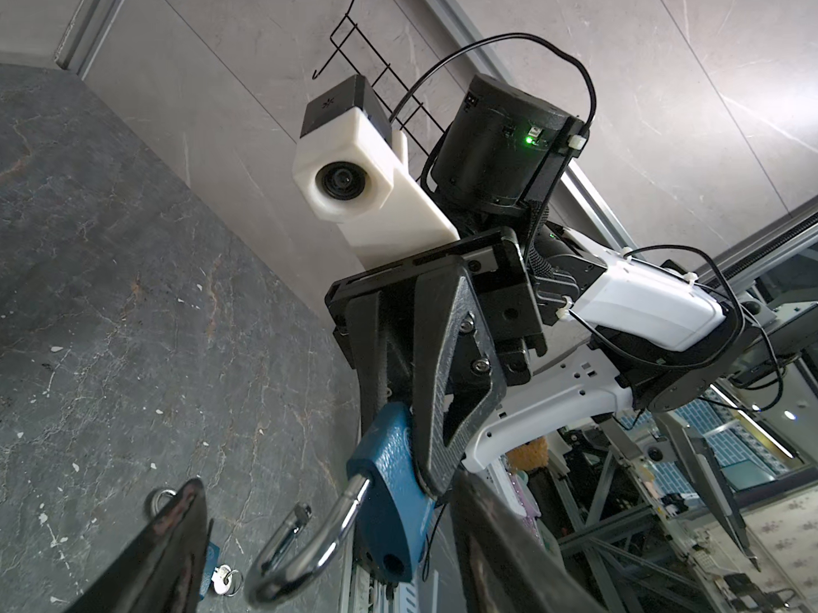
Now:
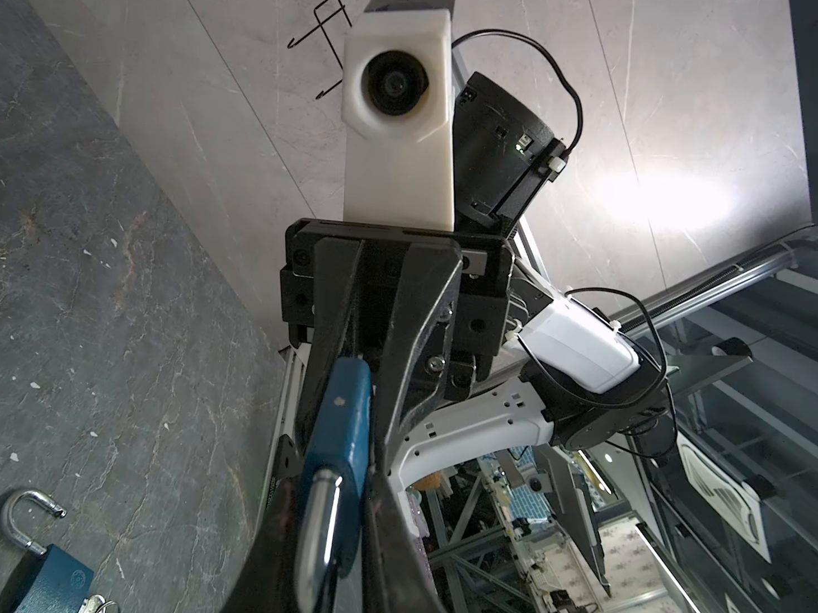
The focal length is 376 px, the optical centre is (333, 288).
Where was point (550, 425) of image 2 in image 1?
[627, 391]
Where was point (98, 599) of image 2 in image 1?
[226, 568]
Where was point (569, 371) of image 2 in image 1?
[642, 333]
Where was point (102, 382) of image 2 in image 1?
[206, 403]
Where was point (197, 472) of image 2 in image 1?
[292, 468]
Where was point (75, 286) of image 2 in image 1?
[176, 329]
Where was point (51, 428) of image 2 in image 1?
[174, 442]
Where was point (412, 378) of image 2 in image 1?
moved
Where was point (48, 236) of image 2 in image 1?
[151, 295]
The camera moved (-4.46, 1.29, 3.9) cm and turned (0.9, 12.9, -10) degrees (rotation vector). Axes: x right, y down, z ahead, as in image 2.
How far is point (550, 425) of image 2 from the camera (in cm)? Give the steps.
Same point in image 1: (627, 391)
Lens distortion: small, but non-square pixels can throw off triangulation
Depth ≈ 40.7 cm
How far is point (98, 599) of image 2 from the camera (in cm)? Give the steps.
Same point in image 1: (226, 568)
Lens distortion: small, but non-square pixels can throw off triangulation
Depth ≈ 25.1 cm
